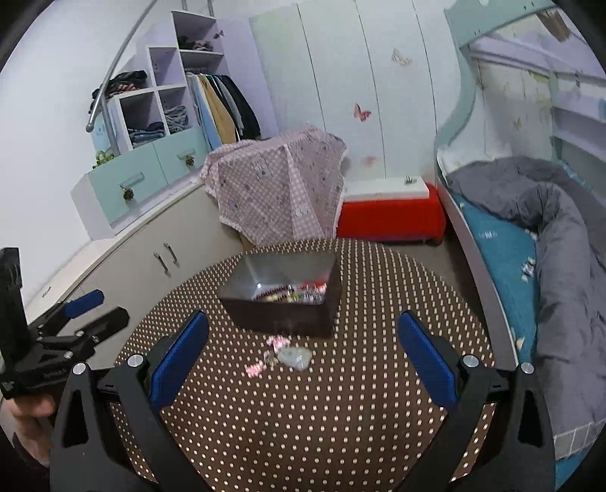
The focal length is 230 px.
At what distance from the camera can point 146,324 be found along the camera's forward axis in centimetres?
35.8

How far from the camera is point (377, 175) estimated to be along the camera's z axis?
1600 millimetres

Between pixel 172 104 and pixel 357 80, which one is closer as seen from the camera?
pixel 172 104

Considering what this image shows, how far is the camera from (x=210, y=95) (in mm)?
1094

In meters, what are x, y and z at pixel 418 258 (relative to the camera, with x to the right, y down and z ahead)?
(0.740, 0.073, 1.362)

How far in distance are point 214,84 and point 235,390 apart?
5.031 feet

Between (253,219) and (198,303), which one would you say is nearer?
(198,303)

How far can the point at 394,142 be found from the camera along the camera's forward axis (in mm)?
1418

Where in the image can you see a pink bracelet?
[278, 341]

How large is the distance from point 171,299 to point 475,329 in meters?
0.513

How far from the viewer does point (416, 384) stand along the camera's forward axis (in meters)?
0.191

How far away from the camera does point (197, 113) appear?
1.093 m

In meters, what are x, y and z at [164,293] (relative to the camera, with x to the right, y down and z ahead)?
(-0.582, 0.196, 0.853)

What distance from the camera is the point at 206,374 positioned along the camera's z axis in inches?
10.09

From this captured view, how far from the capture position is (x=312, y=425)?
183 millimetres

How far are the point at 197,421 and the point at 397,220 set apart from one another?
4.696ft

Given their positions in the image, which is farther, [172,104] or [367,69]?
[367,69]

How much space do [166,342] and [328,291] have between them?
20.3 cm

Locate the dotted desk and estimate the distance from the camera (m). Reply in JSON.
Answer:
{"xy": [303, 416], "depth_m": 0.194}
